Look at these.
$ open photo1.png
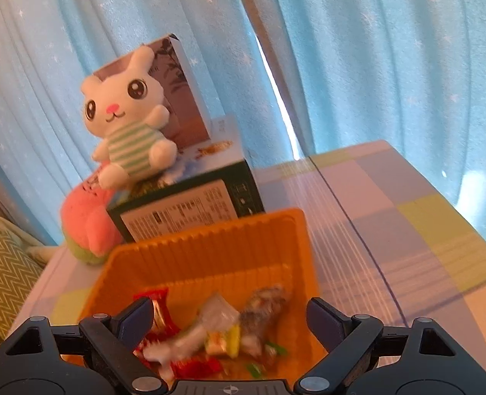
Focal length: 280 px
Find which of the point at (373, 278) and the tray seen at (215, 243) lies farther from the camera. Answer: tray seen at (215, 243)
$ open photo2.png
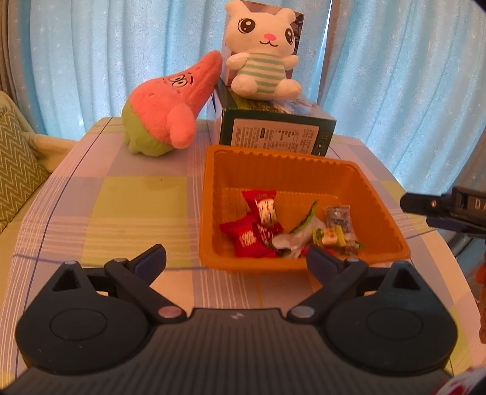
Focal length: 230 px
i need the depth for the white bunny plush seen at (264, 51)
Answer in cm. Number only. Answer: 29.7
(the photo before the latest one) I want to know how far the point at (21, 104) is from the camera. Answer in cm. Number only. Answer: 73.6
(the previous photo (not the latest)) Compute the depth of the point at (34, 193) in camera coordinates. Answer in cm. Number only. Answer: 101.2
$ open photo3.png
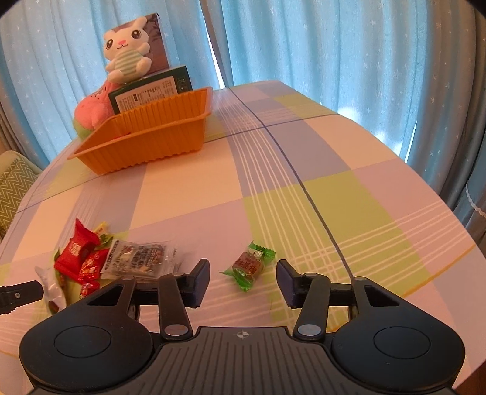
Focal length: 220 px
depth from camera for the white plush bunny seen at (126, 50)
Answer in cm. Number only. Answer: 39.2
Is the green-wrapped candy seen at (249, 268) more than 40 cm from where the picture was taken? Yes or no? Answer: no
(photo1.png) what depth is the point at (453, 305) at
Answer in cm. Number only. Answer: 22.1
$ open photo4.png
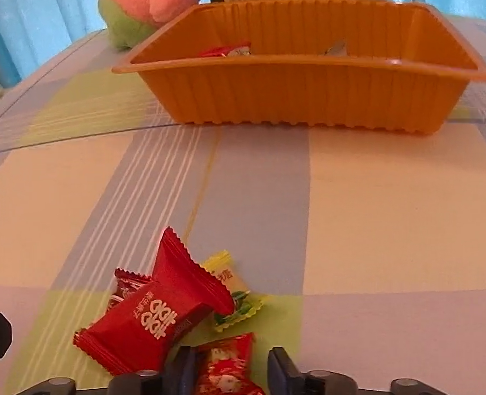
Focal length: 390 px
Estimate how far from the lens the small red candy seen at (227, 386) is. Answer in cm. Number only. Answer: 12.8
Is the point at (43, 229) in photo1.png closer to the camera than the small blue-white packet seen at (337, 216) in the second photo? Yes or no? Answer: no
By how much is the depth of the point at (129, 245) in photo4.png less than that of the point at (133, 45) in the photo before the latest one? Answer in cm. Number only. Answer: 16.2
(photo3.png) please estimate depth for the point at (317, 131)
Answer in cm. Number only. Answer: 35.4
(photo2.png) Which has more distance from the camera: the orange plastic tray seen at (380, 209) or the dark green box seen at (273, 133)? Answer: dark green box
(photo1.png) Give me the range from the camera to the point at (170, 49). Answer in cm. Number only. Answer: 37.7
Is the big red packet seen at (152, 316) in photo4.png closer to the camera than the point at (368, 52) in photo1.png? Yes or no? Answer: yes
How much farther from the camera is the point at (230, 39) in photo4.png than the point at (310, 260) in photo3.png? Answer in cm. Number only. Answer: 23.8
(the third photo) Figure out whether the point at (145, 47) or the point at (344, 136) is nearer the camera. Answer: point at (344, 136)
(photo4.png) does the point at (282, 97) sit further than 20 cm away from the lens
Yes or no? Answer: yes
